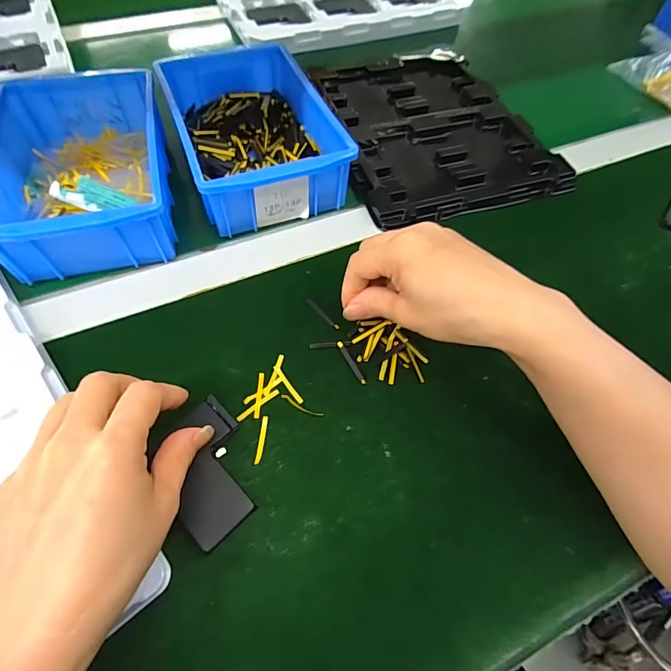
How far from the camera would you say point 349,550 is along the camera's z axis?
23.9 cm

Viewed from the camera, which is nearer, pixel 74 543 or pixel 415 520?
pixel 74 543

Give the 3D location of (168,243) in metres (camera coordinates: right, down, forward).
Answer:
(-0.136, -0.075, 0.333)

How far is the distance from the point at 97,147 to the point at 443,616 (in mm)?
471

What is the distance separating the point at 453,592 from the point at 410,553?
3.0 cm

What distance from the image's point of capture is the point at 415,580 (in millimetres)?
233

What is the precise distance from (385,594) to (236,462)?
11.6cm

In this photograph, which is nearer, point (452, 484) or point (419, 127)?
point (452, 484)

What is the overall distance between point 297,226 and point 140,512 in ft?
0.877

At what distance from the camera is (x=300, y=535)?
0.242 meters

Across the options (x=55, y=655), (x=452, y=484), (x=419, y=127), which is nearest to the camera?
(x=55, y=655)

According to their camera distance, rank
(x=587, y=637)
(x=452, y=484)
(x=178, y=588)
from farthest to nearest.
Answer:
1. (x=587, y=637)
2. (x=452, y=484)
3. (x=178, y=588)

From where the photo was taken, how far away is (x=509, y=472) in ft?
0.880

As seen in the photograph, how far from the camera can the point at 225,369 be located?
294 millimetres

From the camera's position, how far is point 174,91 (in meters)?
0.417

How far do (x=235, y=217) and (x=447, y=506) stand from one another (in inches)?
10.79

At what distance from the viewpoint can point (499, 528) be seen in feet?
0.819

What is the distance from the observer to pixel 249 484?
255mm

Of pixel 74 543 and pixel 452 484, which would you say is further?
pixel 452 484

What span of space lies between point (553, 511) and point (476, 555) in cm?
5.9

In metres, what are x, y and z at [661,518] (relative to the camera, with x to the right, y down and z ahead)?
(0.175, 0.098, 0.218)

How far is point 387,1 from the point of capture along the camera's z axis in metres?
0.598

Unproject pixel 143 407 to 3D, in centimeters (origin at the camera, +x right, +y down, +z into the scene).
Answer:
(-9.9, 3.7, 21.0)
